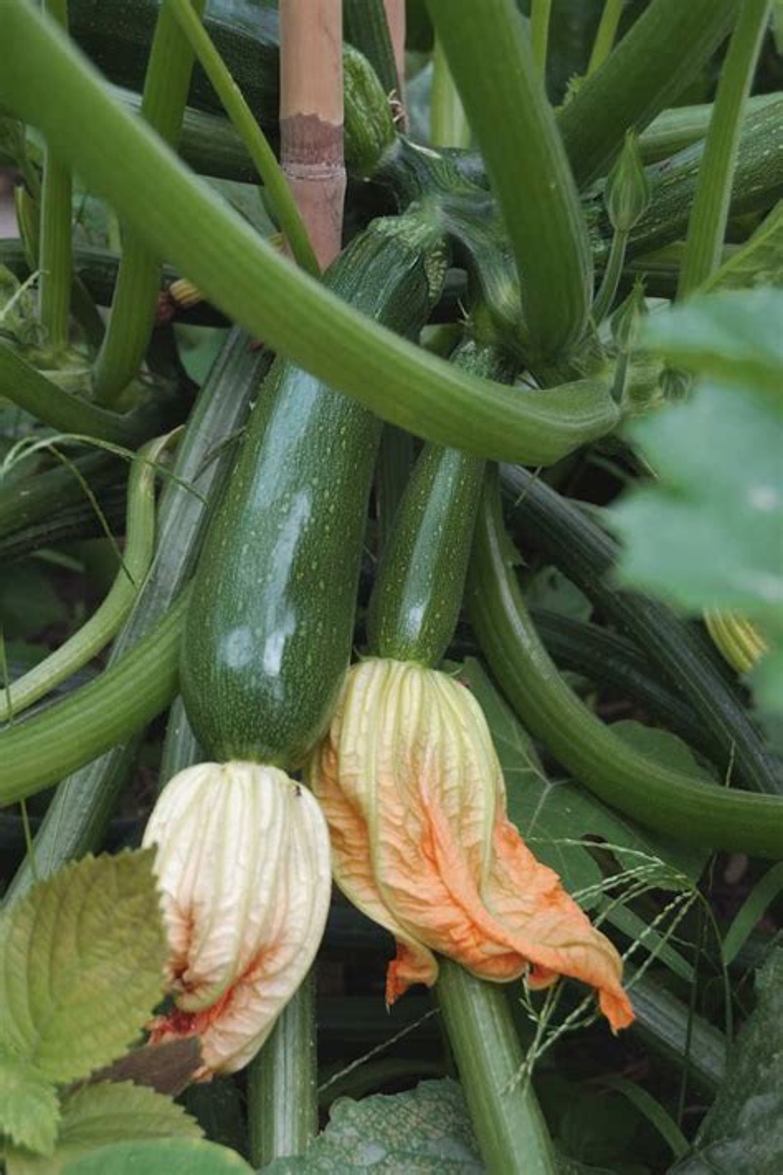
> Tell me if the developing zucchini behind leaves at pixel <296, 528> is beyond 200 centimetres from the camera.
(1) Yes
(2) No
(2) No
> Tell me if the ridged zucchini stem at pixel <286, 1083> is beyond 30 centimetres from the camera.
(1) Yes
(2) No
(1) Yes
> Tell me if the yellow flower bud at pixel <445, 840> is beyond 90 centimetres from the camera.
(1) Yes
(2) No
(2) No
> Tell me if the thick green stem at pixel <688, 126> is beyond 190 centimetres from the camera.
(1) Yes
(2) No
(2) No
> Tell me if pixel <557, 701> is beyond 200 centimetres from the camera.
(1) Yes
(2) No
(2) No
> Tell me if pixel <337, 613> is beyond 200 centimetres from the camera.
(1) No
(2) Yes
(1) No
